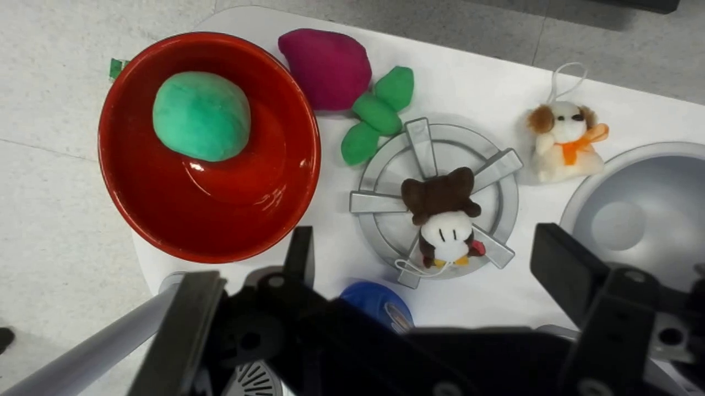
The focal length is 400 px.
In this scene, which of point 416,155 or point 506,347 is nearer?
point 506,347

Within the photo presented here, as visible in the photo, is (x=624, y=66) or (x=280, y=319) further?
(x=624, y=66)

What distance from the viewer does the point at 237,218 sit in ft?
1.192

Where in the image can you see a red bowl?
[264, 220]

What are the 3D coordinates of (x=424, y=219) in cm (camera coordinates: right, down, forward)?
(5.5, 1.6, 31.1)

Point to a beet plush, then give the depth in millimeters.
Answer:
[330, 68], 328 millimeters

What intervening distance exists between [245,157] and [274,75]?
0.096m

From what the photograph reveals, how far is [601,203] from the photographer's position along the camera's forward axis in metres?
0.356

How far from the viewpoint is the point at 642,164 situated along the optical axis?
345mm

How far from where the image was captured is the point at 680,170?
1.124ft

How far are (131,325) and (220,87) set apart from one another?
202 mm

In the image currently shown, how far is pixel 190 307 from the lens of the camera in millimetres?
97

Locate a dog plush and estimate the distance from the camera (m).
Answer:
[567, 145], 0.314 m

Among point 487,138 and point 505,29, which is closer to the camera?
point 487,138

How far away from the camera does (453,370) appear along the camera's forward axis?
7.5 centimetres

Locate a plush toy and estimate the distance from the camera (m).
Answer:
(445, 220), 0.305 m

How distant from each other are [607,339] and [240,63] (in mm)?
298

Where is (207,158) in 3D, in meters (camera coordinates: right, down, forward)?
(-0.115, -0.032, 0.318)

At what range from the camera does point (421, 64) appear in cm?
34.8

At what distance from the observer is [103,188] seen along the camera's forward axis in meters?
0.922

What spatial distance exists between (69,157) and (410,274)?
90.0 centimetres
